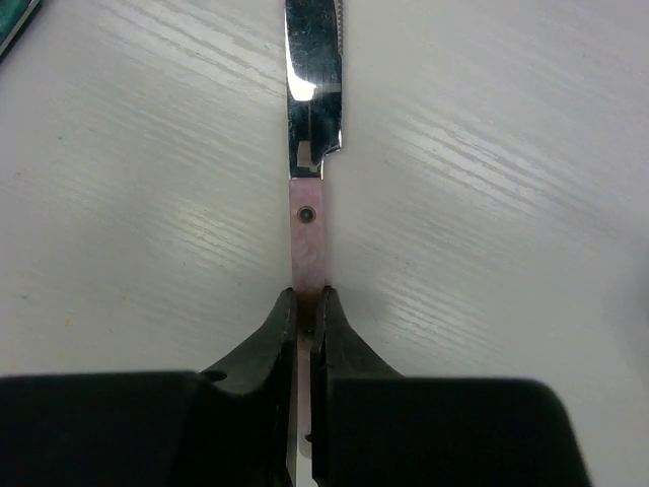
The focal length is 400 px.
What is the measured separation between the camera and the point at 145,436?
1.23 inches

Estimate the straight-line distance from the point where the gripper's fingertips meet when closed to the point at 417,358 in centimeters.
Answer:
4.9

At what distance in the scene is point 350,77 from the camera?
0.13 metres

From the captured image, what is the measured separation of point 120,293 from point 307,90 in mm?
100

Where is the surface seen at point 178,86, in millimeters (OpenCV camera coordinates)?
(-47, -51, 126)

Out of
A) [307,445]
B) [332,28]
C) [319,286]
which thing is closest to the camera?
[332,28]

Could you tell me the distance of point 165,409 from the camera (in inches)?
1.32

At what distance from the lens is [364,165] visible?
0.13m

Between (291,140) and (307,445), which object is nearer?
(291,140)

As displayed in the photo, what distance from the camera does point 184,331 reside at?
0.504ft

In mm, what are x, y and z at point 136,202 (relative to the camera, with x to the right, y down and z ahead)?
(-66, -15, 138)

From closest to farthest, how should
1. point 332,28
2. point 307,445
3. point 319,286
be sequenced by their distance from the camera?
point 332,28 → point 319,286 → point 307,445

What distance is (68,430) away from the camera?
31mm

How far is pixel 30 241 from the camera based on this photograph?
14.2 cm

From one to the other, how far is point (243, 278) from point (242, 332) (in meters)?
0.02

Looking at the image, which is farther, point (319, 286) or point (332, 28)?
point (319, 286)

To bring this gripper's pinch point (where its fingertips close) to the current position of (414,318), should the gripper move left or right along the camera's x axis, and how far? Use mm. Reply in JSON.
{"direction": "right", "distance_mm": 39}

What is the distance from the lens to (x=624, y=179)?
0.447ft

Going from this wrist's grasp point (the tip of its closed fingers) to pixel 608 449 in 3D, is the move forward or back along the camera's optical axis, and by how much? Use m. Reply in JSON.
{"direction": "forward", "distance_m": 0.023}

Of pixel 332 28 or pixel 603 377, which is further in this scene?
pixel 603 377

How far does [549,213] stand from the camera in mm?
140

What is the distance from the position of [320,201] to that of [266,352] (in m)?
0.06

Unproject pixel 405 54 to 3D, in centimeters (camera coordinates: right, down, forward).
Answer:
(2.4, -6.0, 12.4)

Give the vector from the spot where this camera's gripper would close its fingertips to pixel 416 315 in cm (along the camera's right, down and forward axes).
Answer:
(3.9, 0.7, 0.3)

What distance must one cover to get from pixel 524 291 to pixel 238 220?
0.11m

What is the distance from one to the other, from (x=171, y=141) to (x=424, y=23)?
88 millimetres

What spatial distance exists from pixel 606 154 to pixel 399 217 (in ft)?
0.24
